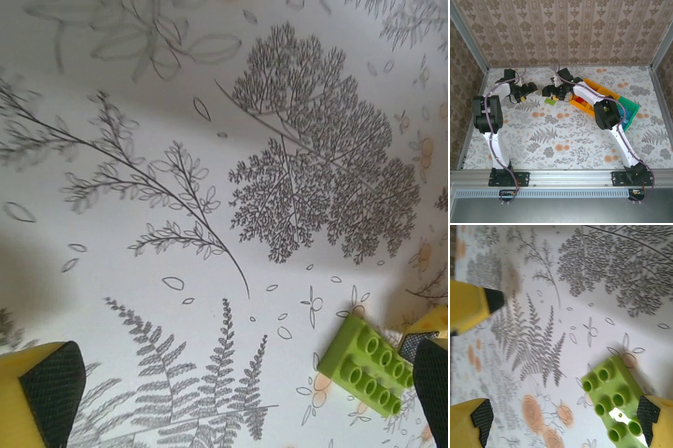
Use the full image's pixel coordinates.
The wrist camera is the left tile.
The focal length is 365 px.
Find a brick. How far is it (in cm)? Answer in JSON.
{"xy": [368, 365], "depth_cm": 17.9}
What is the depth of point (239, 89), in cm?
12.8
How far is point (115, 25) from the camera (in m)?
0.103
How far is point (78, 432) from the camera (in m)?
0.115
